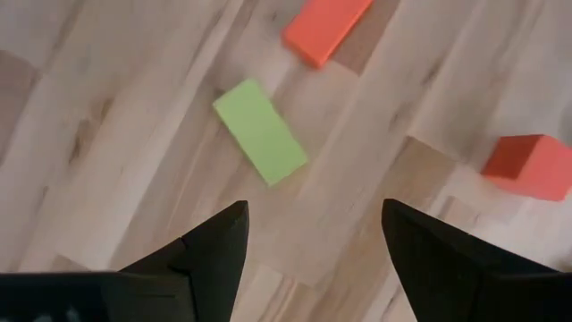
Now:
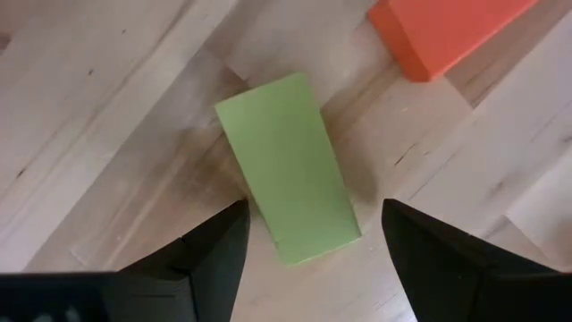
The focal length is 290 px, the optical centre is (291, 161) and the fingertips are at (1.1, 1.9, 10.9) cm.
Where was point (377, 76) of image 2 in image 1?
[296, 72]
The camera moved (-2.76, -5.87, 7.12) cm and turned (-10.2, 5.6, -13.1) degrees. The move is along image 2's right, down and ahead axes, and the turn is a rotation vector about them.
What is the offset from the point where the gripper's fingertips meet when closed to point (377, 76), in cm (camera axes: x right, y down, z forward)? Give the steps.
Match in image 1: (296, 72)
Lens distortion: small
Corrected for the turn = (296, 72) rotated by (10.2, -5.6, 13.1) degrees = (295, 13)
Shift in x = 295 - 377 = -82 px
Pixels from centre = 295 - 291 = 4 px
Depth = (focal length * move right - pixels from centre * move ahead) / shift = (290 * (-2.76) - 4 * 7.12) / (-82) = (-800.4 - 28.48) / (-82) = -828.88 / (-82) = 10.1 cm
Right of the camera = (x - centre x) * depth / focal length = (377 - 291) * 10.1 / 290 = 3.0 cm
Down from the camera = (y - centre y) * depth / focal length = (76 - 161) * 10.1 / 290 = -3.0 cm
From the fingertips = (right, down, depth) - fingertips = (3.0, -3.0, 10.1) - (1.1, 1.9, 10.9) = (1.9, -4.9, -0.8) cm
Between the fingers? no
